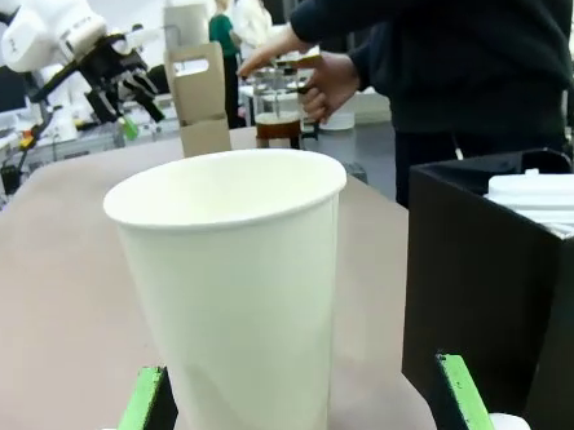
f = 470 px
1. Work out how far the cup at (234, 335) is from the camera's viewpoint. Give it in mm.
150
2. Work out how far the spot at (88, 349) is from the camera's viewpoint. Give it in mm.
350
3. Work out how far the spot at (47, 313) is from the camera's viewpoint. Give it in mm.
409
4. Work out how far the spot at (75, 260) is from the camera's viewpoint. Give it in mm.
521
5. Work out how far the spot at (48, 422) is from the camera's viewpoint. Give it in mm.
269
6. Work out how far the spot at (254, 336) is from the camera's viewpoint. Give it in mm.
151
